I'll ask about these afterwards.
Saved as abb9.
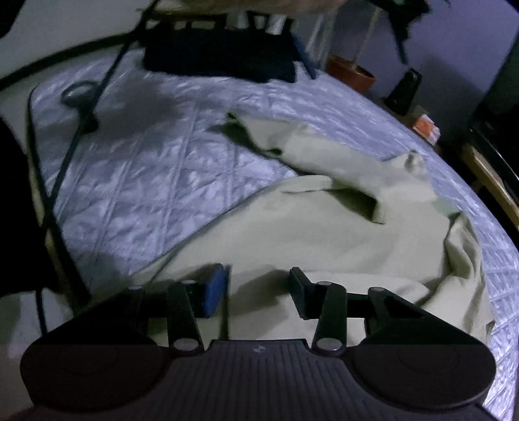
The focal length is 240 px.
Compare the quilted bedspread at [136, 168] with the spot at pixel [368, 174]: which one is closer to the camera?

The quilted bedspread at [136, 168].

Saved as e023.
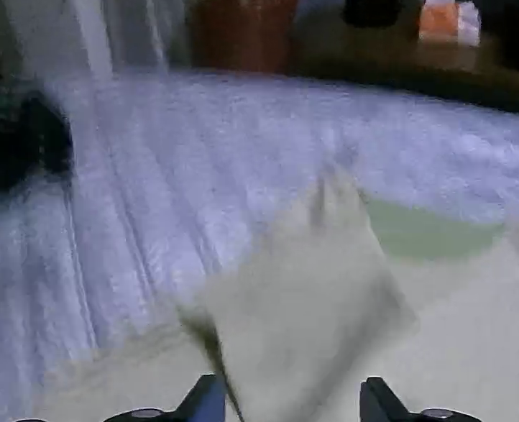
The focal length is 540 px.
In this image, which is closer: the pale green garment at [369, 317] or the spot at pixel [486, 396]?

The spot at pixel [486, 396].

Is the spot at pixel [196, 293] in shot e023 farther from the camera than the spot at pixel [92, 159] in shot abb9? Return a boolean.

True

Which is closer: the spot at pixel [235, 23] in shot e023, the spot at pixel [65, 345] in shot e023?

The spot at pixel [65, 345] in shot e023.

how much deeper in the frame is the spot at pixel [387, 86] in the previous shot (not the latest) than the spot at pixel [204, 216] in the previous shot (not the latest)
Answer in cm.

87.9 centimeters.

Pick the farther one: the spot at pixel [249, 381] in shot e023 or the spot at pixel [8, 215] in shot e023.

The spot at pixel [8, 215] in shot e023.

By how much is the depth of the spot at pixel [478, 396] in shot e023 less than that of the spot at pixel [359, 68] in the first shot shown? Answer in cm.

69.4 centimeters.

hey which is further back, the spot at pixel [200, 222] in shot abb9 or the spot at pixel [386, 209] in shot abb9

The spot at pixel [386, 209] in shot abb9.

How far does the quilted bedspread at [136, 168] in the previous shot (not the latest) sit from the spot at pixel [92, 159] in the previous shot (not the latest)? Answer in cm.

5.7 centimeters.

